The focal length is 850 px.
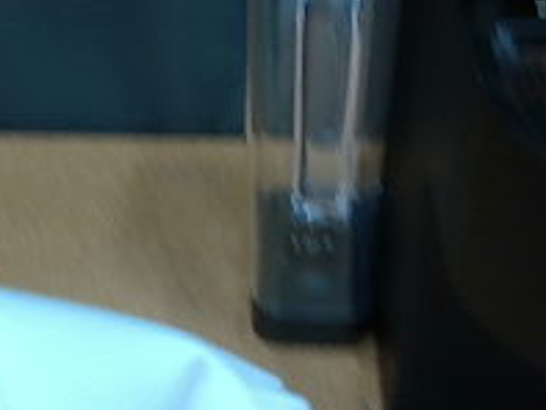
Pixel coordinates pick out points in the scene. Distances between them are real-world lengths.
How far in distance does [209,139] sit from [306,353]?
0.755 ft

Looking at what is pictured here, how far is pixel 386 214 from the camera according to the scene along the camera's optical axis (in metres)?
0.46

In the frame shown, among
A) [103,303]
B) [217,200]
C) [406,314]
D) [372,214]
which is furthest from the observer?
[217,200]

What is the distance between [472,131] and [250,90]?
159 mm

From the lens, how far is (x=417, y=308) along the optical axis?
1.352 feet

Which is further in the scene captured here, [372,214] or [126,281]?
[126,281]

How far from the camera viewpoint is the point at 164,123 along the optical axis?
69.7 cm

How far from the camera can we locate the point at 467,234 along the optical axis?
296mm

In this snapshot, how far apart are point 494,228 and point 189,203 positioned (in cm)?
38.3

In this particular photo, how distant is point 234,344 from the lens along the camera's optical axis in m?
0.54

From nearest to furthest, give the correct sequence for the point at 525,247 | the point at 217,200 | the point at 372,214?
the point at 525,247, the point at 372,214, the point at 217,200

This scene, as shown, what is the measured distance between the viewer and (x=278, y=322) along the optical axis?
52.5cm

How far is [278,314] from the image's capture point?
52.2 centimetres

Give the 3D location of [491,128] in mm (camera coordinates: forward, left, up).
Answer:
(266, -67, 24)

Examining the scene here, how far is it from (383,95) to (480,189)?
0.15m

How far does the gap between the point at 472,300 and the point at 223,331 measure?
26.9 cm

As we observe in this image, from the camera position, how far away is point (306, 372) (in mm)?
524

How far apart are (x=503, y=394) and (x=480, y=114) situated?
227mm

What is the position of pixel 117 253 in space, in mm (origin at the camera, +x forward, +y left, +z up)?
(596, 110, -34)

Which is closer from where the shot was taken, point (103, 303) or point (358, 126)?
point (358, 126)

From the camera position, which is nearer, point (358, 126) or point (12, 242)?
point (358, 126)

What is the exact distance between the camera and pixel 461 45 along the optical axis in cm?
29.9

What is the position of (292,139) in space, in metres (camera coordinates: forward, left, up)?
(0.393, -0.009, 0.030)
